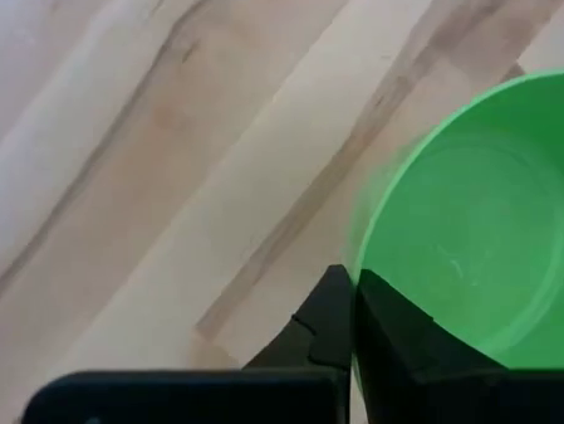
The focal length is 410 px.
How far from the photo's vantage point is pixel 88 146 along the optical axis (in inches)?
8.27

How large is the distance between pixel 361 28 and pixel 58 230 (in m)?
0.186

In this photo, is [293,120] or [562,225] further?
[293,120]

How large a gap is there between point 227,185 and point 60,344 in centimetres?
12.3

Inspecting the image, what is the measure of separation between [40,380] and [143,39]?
18.6 cm

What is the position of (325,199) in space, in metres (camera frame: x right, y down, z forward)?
(0.024, -0.007, 0.217)

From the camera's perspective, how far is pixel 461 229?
5.89 inches

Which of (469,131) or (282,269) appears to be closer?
(469,131)

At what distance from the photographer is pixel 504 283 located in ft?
0.504

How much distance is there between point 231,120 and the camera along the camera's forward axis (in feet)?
0.690

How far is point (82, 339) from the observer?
0.223 meters

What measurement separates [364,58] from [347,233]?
9.2 centimetres

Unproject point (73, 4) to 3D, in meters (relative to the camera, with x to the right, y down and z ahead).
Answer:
(-0.099, -0.099, 0.201)

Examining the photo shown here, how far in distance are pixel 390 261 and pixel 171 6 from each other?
0.525 ft

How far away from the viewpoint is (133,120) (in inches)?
8.23

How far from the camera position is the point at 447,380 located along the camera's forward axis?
0.154 ft

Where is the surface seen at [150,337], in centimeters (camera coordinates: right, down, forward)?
(-7.1, 6.8, 22.4)

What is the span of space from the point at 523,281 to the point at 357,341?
0.336 feet

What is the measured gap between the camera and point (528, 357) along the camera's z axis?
14.8 cm

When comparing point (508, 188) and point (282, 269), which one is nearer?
point (508, 188)

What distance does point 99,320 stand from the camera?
222 millimetres
